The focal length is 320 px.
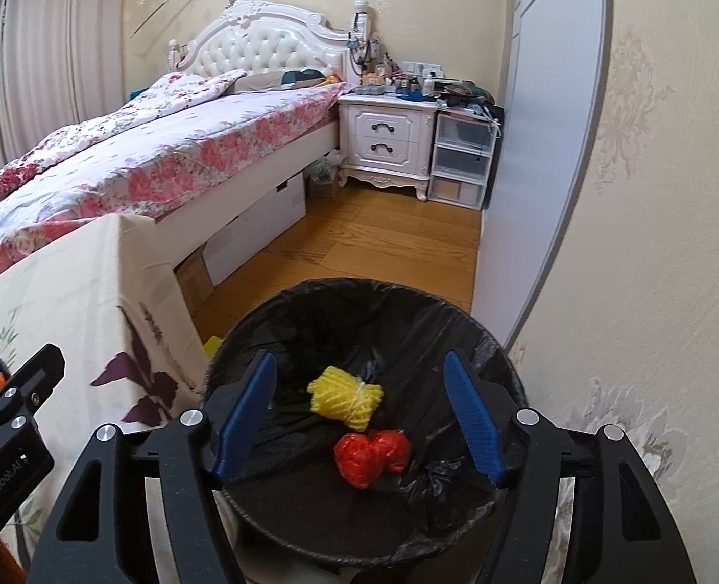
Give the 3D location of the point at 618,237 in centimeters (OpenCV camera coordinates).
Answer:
(18.4, -3.6, 16.6)

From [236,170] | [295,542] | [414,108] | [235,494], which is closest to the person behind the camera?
[295,542]

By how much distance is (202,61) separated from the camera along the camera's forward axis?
5.939 feet

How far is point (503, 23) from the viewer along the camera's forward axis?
1.18 m

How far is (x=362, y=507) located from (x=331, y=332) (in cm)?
19.2

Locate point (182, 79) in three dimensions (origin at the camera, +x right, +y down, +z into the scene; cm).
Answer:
(-136.8, -160.6, 171.8)

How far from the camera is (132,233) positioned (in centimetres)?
36.3

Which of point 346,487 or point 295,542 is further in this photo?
point 346,487

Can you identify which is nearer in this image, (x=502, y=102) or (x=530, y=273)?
(x=530, y=273)

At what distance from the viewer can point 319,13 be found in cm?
143.2

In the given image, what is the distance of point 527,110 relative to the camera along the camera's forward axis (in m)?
0.60

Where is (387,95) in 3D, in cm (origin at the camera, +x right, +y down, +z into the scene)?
(15.3, -105.6, 146.1)

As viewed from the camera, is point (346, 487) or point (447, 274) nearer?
point (346, 487)

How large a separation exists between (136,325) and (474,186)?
1.70 m

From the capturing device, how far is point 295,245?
1.36 m

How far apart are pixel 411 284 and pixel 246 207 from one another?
699 mm

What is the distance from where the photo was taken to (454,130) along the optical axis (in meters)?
1.44

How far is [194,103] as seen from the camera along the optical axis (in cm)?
134.6

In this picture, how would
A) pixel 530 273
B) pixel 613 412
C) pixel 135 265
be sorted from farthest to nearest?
pixel 530 273 > pixel 135 265 > pixel 613 412

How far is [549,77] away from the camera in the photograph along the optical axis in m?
0.39

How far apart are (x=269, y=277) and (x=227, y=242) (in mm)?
216

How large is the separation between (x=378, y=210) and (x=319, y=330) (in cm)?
135.6

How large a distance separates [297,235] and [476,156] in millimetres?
1012
